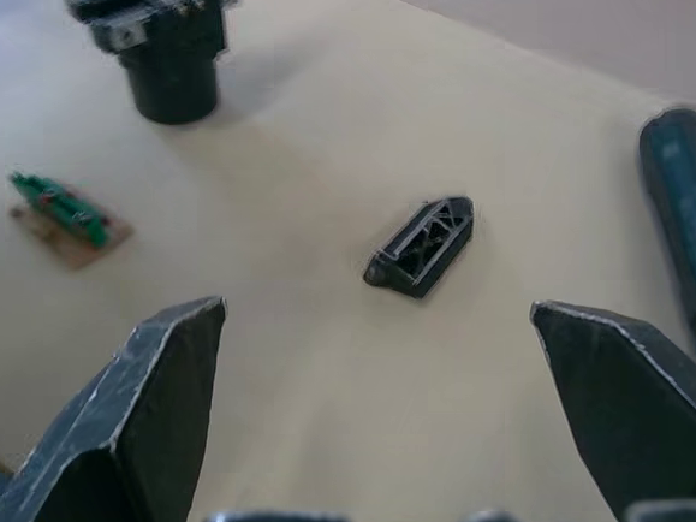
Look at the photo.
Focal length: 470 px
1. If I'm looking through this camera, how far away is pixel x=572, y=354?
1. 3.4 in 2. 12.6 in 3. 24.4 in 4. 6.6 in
1. 3.4 in
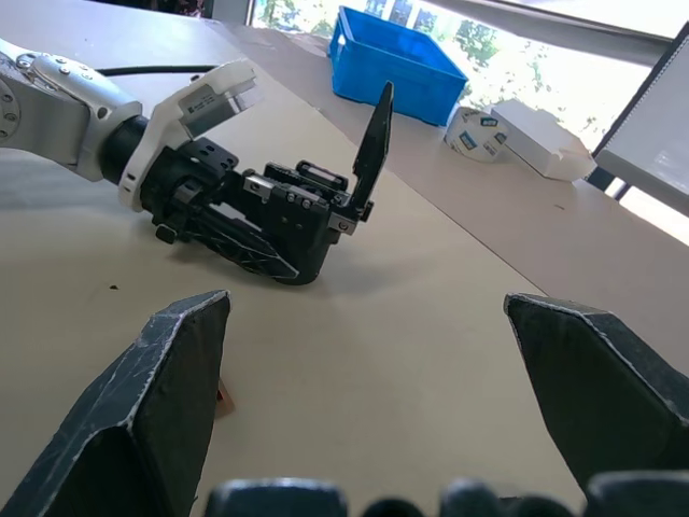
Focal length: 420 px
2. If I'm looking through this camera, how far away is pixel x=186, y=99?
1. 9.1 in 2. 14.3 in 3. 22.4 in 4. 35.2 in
1. 9.1 in
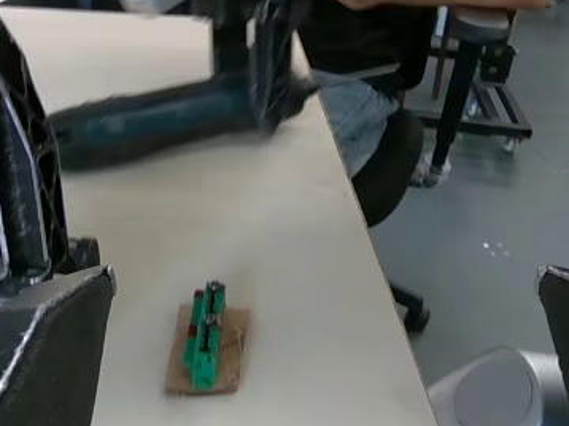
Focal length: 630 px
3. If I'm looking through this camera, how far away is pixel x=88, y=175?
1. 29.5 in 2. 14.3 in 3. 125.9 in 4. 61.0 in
2. 14.3 in
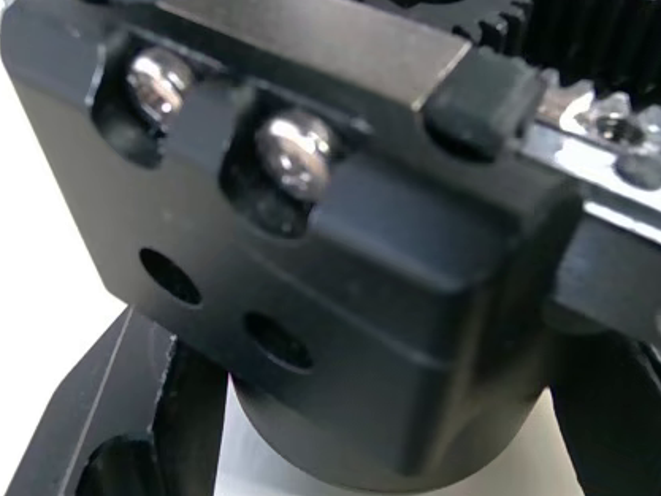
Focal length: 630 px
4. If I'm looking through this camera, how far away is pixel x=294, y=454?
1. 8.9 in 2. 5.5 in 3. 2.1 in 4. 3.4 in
4. 3.4 in
